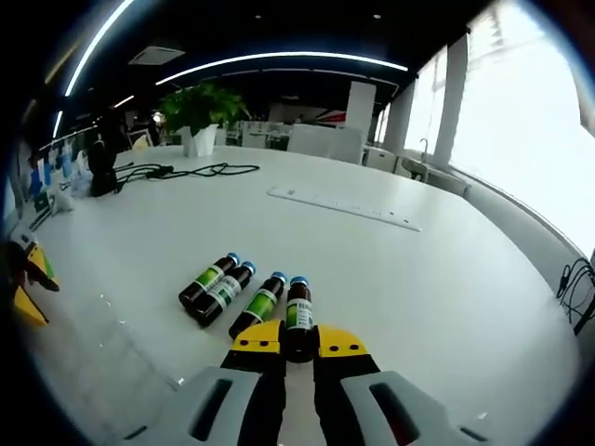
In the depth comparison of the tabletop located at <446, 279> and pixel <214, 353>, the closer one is pixel <214, 353>.
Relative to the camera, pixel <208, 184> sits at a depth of 38.7cm.
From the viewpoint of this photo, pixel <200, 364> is 9.4cm away.
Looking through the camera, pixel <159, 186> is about 35.7cm away.
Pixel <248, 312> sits 12.3cm from the camera.
